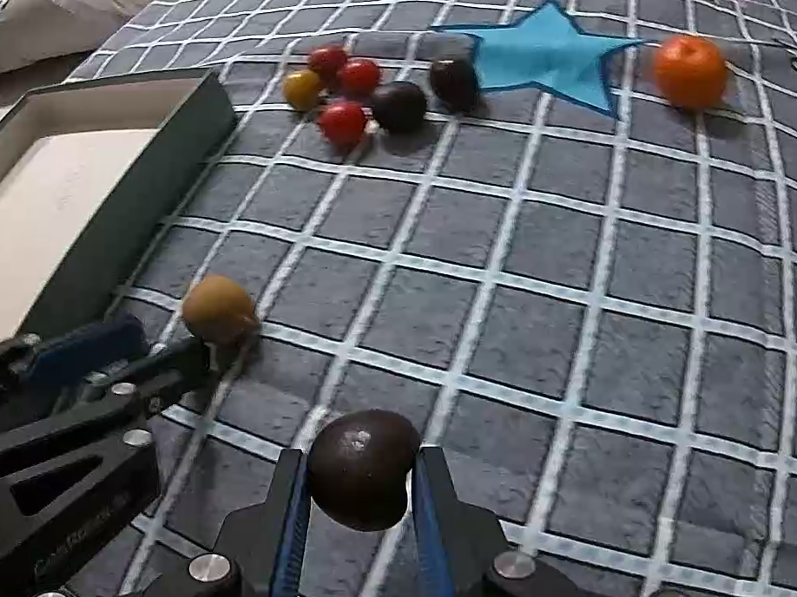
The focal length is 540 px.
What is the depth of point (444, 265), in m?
0.196
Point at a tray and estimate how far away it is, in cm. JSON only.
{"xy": [42, 193], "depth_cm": 29.7}
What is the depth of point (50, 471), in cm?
10.7
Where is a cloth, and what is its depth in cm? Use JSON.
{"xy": [544, 278], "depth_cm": 18.3}
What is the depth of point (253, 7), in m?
0.365
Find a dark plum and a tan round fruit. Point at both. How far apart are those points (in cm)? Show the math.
Dark plum: pixel (364, 480), depth ≈ 11.0 cm
Tan round fruit: pixel (218, 308), depth ≈ 18.4 cm
Difference across the image ≈ 6.4 cm
Depth difference = 18.4 - 11.0 = 7.4 cm
Total distance = √(difference across the image² + depth difference²) = √(6.4² + 7.4²) = 9.8 cm
